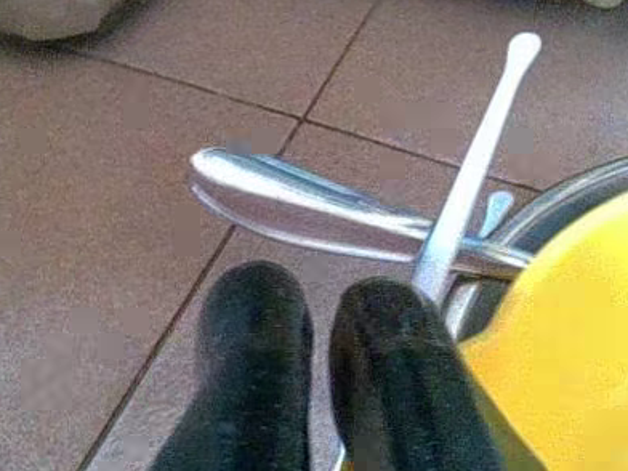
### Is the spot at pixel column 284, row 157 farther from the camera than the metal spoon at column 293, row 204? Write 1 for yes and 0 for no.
1

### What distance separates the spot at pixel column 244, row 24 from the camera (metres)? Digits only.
0.258

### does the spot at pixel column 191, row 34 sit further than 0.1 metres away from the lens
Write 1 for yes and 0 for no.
1

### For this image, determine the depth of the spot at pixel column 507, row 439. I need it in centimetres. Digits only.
6.6

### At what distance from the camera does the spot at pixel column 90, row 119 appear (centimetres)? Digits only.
21.2

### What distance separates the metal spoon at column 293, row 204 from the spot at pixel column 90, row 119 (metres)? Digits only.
0.107

